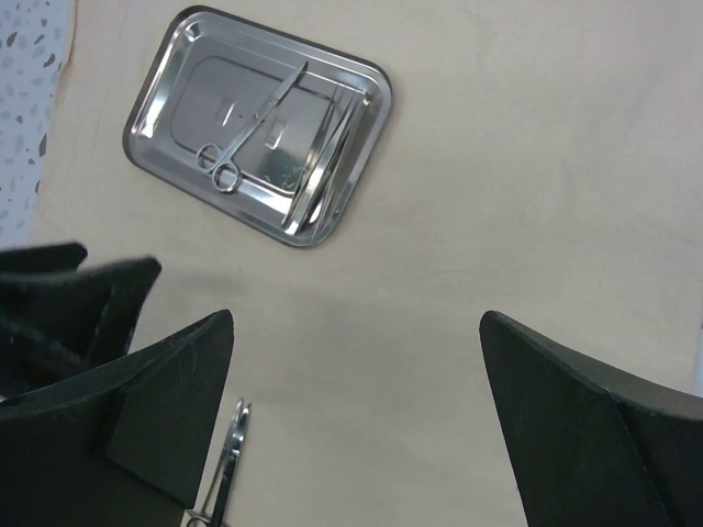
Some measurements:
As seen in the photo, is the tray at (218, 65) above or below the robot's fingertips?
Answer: In the photo, the tray at (218, 65) is above the robot's fingertips.
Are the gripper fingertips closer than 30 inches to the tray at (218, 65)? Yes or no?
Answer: Yes.
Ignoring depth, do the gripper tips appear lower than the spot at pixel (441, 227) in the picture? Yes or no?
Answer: Yes.
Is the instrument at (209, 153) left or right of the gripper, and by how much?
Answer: It comes to 13.9 centimeters to the left.
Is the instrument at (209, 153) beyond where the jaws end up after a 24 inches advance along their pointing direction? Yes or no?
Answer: No.
